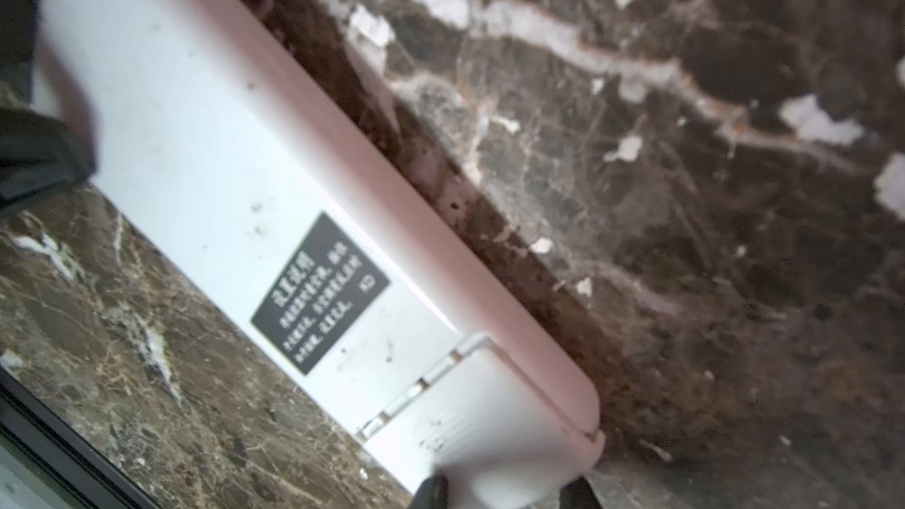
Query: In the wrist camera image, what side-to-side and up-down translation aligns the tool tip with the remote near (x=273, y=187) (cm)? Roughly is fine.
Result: 4 centimeters left; 7 centimeters up
